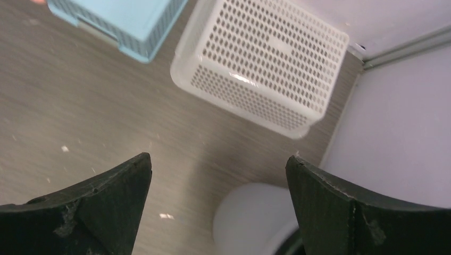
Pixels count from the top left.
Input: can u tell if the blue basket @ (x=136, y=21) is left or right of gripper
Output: Confirmed: left.
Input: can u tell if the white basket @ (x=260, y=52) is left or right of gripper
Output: Confirmed: right.
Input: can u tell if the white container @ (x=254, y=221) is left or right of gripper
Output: Confirmed: right.
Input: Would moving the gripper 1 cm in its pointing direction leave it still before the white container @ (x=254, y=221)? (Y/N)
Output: Y
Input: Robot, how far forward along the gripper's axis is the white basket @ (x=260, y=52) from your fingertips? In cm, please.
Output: About 30.0 cm.
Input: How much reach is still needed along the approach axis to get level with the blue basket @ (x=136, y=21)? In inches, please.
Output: 12.1 in ahead.
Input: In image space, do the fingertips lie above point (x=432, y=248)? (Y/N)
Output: Y.
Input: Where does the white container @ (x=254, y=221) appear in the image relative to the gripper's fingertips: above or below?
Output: The white container @ (x=254, y=221) appears below the gripper's fingertips in the image.
